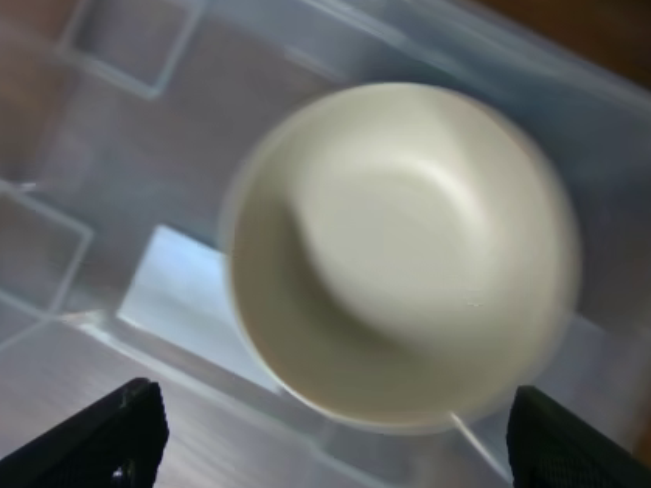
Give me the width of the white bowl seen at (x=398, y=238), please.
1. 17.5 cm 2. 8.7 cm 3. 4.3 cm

1

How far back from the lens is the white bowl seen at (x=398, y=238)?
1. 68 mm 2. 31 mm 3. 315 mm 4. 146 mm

3

